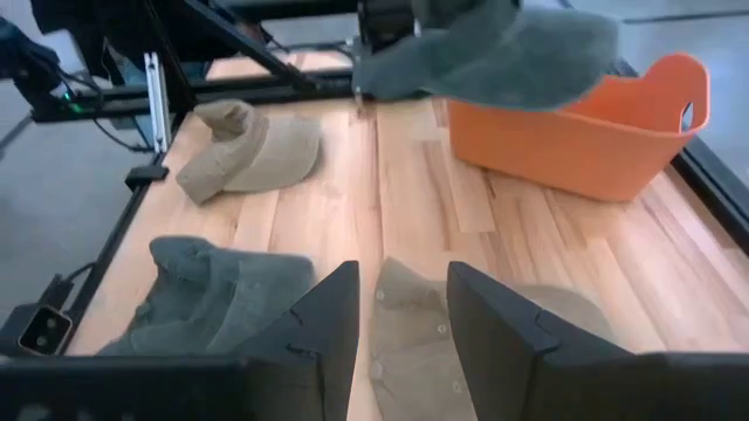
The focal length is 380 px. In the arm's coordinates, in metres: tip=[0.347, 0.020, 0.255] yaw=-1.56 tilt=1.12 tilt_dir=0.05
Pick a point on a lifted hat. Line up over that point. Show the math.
Lifted hat: at (492, 53)
Where the gripper would land: below the picture
Error right in the picture ≈ 0.081 m
Error up in the picture ≈ 0.236 m
Picture right, in the arm's axes = (cos(yaw), sin(yaw)) = (cos(-1.56), sin(-1.56)) = (0.011, -1.000)
Picture up, in the arm's axes = (-sin(yaw), cos(yaw)) = (1.000, 0.011)
Move = error right × picture right + error up × picture up = 0.081 × (0.011, -1.000) + 0.236 × (1.000, 0.011) = (0.237, -0.078) m
Goal = tip + move = (0.347, 0.020) + (0.237, -0.078) = (0.584, -0.058) m
Distance to move = √(0.237² + (-0.078)²) = 0.250 m
Lined up before the move (within 0.02 m)? 0.250 ≥ 0.02, so no
